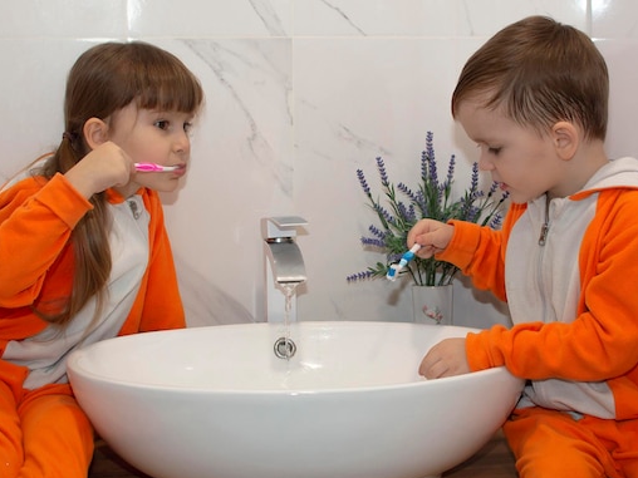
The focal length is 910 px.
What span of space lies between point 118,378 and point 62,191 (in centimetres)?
26

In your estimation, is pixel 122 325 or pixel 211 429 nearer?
pixel 211 429

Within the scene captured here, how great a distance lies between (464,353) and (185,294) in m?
0.57

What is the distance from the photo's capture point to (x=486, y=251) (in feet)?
4.84

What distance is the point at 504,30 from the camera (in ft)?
4.25

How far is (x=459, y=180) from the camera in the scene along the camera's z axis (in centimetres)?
163

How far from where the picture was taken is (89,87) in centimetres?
140

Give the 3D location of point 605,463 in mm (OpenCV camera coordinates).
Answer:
(376, 295, 1202)

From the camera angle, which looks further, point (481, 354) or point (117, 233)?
point (117, 233)

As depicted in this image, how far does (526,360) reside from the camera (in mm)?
1153

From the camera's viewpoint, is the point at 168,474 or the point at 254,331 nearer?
the point at 168,474

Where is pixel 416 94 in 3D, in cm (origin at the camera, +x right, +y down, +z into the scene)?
(17, -25, 160)

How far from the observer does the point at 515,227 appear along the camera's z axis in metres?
1.42

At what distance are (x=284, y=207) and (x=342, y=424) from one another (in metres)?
0.64

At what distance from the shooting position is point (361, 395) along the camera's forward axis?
3.32ft

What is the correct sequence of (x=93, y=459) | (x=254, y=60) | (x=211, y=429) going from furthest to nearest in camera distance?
(x=254, y=60)
(x=93, y=459)
(x=211, y=429)

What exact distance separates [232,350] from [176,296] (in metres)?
0.18

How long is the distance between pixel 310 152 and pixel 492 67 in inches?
16.7

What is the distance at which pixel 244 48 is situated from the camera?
1551mm

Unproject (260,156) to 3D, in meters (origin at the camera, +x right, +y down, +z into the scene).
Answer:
(-0.10, -0.14, 1.58)

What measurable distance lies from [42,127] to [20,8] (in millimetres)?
197

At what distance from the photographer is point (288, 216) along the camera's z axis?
1.44 meters

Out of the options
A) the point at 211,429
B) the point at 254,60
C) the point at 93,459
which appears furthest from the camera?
the point at 254,60
